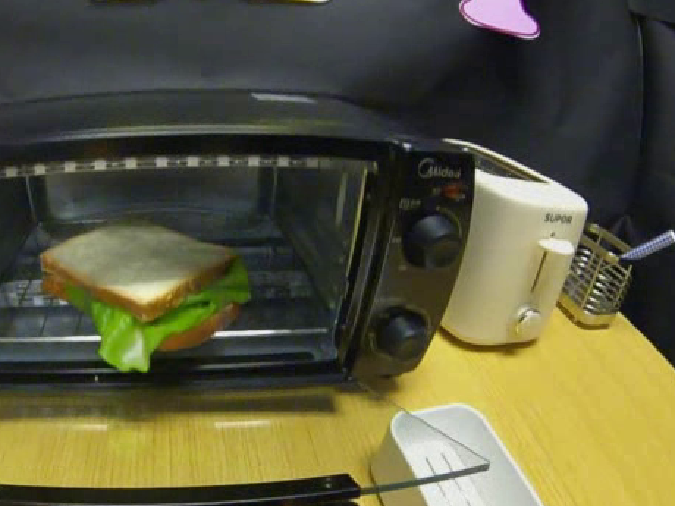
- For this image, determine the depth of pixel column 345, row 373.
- approximately 12.0 inches
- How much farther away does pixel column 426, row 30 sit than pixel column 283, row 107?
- approximately 13.2 inches
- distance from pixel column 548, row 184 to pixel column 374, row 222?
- approximately 8.8 inches
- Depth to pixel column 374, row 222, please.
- approximately 10.2 inches
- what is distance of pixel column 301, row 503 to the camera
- approximately 5.4 inches
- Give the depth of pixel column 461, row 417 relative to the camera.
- approximately 10.3 inches
